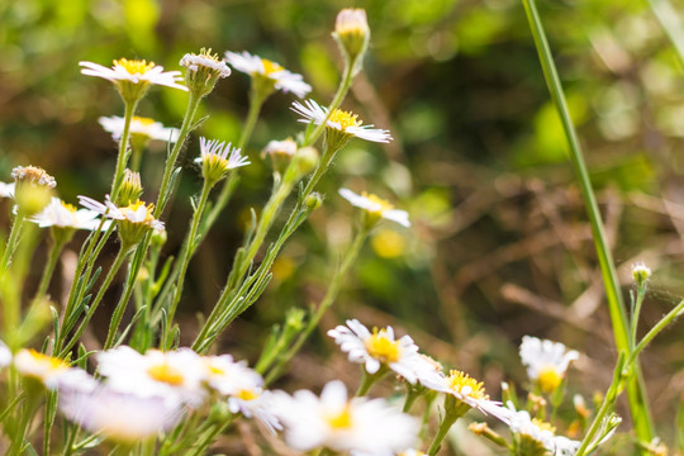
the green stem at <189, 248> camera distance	0.224 meters
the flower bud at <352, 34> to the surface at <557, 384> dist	0.102 meters
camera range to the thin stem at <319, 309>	0.273 meters
